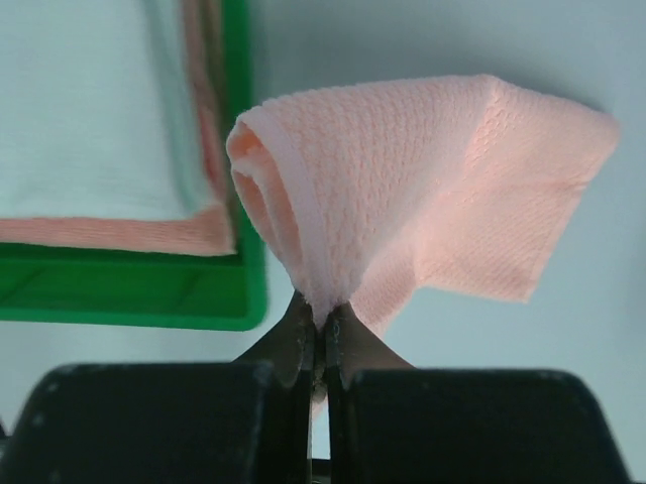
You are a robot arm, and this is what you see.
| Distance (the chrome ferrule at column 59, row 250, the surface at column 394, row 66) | No chrome ferrule in view. |
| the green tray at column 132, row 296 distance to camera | 261 mm. |
